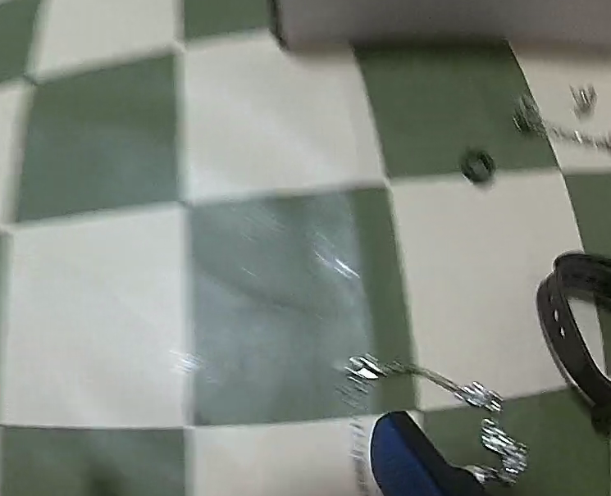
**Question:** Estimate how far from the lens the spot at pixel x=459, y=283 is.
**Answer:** 17 cm or so.

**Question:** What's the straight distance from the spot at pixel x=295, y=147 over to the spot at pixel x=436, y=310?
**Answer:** About 8 cm apart.

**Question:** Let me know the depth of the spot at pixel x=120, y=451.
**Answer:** It's 14 cm away.

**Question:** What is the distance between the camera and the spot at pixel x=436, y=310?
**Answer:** That's 16 cm.

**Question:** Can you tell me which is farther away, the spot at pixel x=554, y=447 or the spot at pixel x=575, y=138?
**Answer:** The spot at pixel x=575, y=138 sits farther back.

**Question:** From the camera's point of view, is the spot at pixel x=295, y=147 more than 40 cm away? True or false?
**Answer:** false

